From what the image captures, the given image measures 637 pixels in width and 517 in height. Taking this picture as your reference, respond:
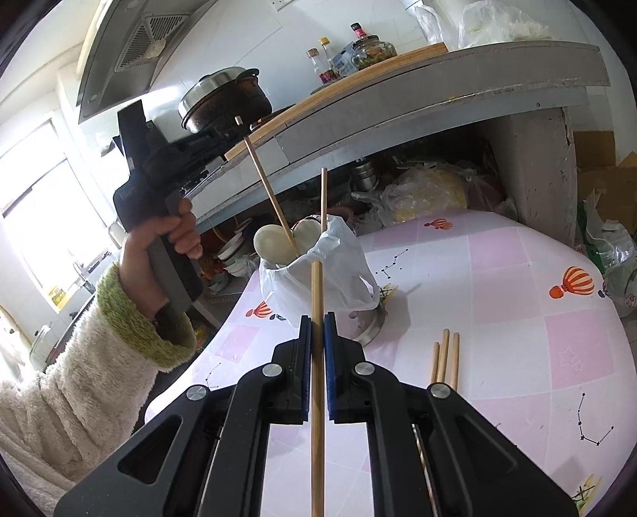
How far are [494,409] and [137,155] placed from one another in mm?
422

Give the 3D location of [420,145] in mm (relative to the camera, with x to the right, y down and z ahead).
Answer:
(352, -391, 730)

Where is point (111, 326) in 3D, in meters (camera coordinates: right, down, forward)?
(-0.200, 0.064, 0.168)

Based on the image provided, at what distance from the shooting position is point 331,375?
3.03 inches

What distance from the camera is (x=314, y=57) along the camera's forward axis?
651 millimetres

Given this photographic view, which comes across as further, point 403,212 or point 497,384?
point 403,212

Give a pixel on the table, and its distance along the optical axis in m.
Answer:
(517, 318), 0.223 m

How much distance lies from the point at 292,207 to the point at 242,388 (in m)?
0.924

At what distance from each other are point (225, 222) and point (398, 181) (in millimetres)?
1071

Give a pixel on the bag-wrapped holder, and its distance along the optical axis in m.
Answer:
[338,278], 0.277 m

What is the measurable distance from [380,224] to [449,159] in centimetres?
28.9

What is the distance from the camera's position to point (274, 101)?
850mm

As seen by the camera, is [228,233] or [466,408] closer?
[466,408]

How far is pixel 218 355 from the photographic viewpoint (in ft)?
1.593

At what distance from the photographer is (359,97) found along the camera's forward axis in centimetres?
28.8

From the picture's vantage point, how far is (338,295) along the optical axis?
282 millimetres

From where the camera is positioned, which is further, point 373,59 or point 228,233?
point 228,233

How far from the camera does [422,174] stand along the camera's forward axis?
487 mm

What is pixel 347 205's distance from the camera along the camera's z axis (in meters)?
0.871
